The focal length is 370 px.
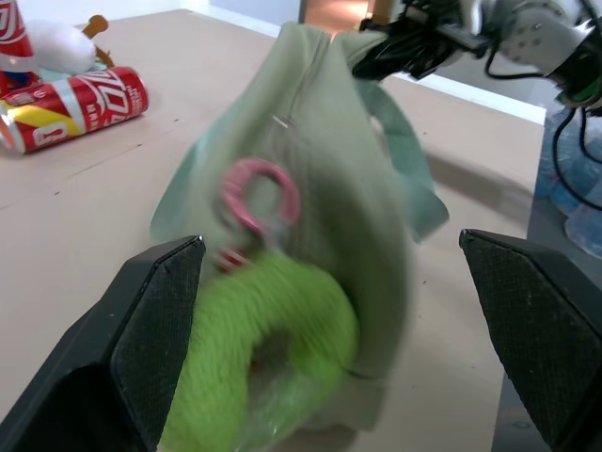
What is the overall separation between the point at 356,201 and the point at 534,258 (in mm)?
64

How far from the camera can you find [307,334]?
0.119 meters

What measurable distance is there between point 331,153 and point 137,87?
34.3 cm

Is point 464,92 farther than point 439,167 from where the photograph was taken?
Yes

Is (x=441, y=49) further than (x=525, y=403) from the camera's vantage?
Yes

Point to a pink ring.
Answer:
(260, 193)

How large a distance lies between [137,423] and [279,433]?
2.63 inches

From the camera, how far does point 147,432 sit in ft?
0.210

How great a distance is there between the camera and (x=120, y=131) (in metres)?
0.400

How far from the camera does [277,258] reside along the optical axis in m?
0.122

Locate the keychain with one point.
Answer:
(273, 347)

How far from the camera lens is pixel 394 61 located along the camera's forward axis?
0.977ft

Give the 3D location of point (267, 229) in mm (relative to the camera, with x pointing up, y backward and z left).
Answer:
(-1, -126, 11)

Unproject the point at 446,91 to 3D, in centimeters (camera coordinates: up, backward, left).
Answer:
(23.8, -65.3, -25.5)

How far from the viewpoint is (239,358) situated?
10.2 centimetres

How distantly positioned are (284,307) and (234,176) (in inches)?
2.00

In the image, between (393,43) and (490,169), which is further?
(490,169)

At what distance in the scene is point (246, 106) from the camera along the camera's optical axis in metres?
0.153

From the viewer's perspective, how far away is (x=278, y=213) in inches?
5.15
